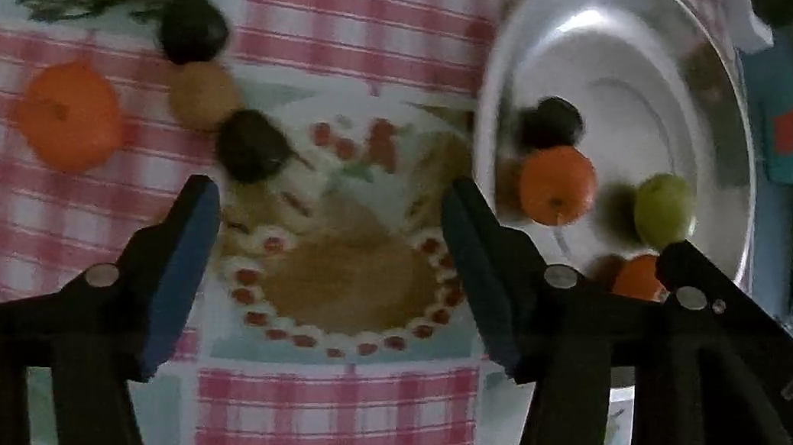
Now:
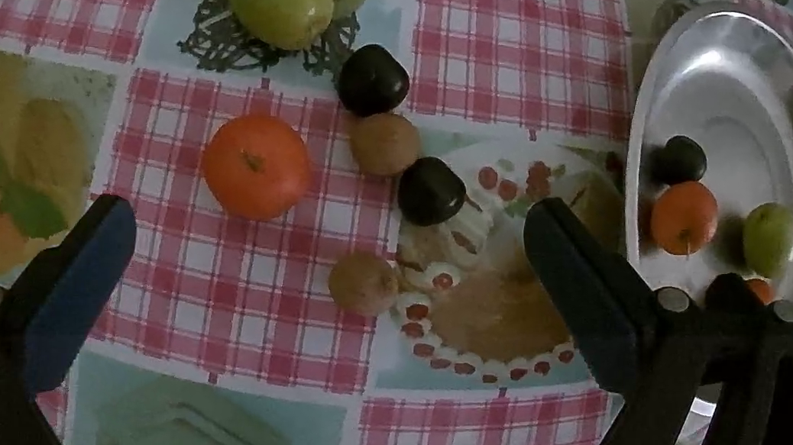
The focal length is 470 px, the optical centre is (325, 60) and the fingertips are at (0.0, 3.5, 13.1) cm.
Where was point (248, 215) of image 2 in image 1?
[64, 169]
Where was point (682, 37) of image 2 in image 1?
out of view
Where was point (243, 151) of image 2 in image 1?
[51, 101]
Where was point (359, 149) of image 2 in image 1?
[175, 101]
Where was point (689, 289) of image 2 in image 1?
[574, 264]
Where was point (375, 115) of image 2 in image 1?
[192, 64]
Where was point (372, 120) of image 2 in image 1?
[188, 70]
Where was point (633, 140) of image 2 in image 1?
[486, 97]
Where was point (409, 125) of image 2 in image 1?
[227, 75]
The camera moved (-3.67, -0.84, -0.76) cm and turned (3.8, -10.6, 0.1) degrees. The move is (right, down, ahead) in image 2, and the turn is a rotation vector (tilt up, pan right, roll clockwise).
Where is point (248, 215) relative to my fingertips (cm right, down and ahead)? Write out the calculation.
Match in image 1: (64, 169)
Lens distortion: too large to triangulate
Estimated depth ≈ 15.9 cm
Right of the camera ≈ -2.7 cm
Down from the camera ≈ 5.5 cm
From the fingertips = (right, down, depth) - fingertips = (-2.7, 5.5, 15.9) - (0.0, 3.5, 13.1) = (-2.7, 2.0, 2.8) cm
Is that point where the fingertips would close? no
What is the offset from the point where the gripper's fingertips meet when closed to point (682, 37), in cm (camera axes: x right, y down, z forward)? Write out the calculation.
Match in image 1: out of view, so can't triangulate
Estimated depth ≈ 18.7 cm
Right of the camera ≈ 18.0 cm
Down from the camera ≈ -1.2 cm
From the fingertips = (right, down, depth) - fingertips = (18.0, -1.2, 18.7) - (0.0, 3.5, 13.1) = (18.0, -4.7, 5.6) cm
Is that point where the fingertips would close? no
